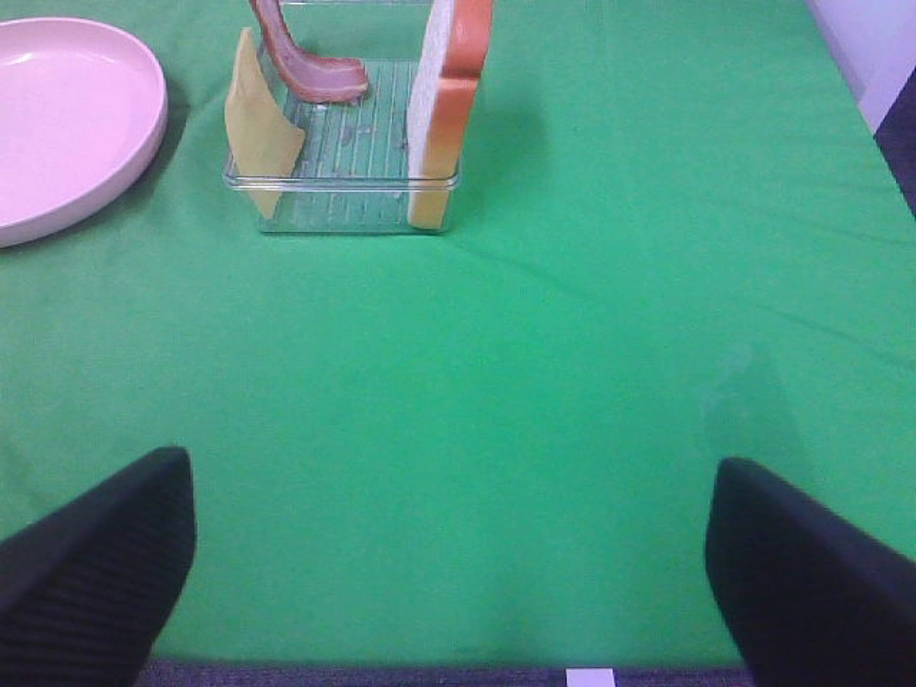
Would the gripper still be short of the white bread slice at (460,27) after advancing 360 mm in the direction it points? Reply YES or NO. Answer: NO.
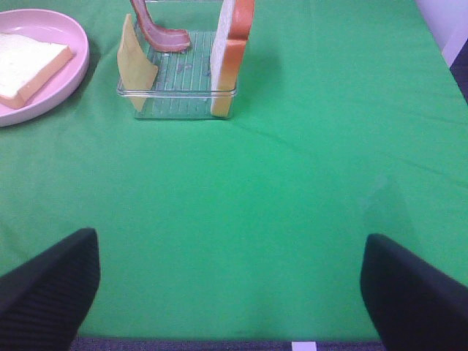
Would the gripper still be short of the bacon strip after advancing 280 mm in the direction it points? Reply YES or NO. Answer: YES.
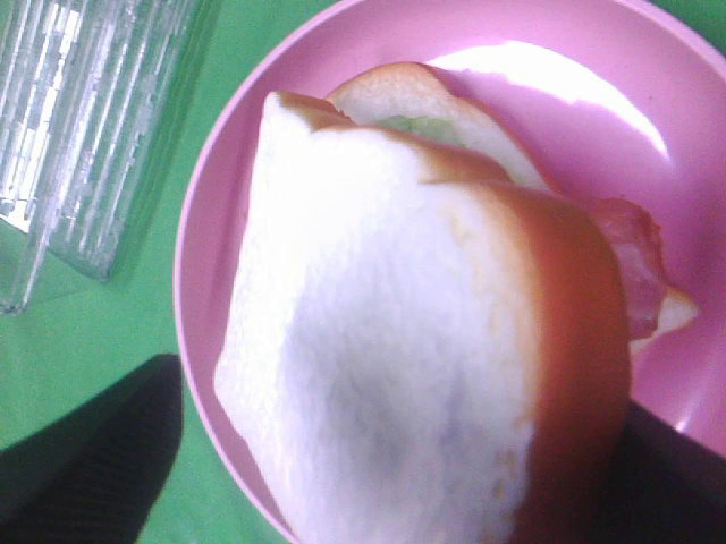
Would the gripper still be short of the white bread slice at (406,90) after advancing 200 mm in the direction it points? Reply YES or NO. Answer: NO.
